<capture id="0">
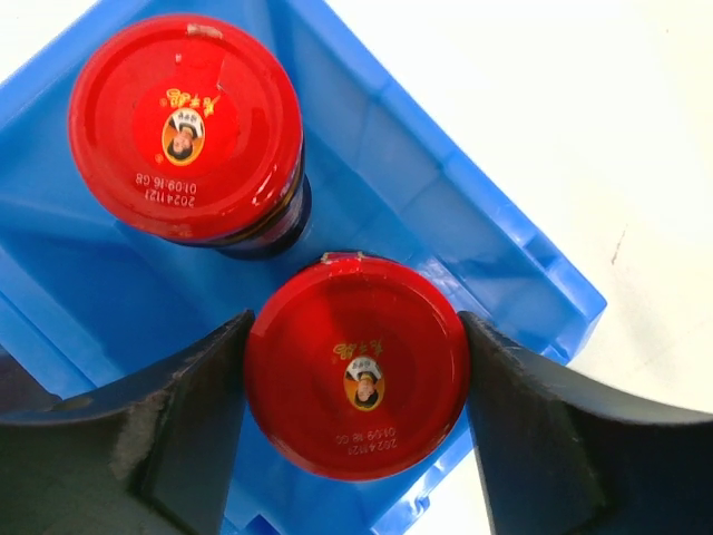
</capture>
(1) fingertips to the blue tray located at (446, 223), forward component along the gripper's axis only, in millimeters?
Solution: 61
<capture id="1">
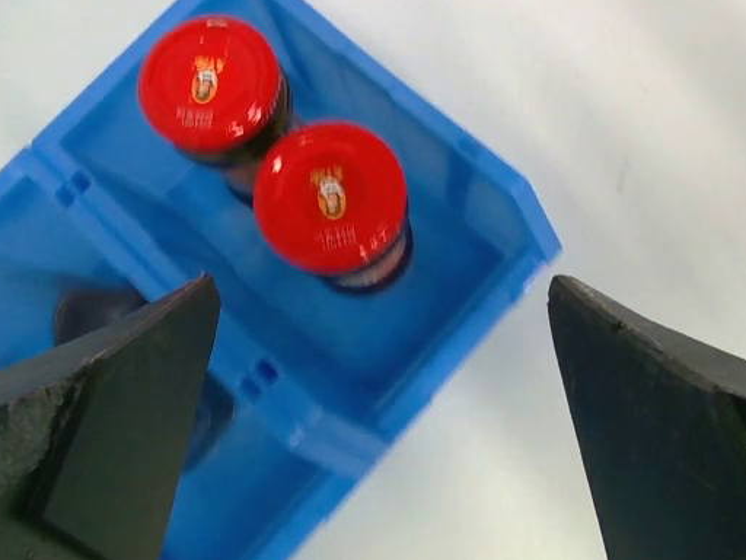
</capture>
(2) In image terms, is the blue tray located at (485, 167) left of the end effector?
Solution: No.
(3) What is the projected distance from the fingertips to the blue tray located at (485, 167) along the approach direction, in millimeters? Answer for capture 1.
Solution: 108
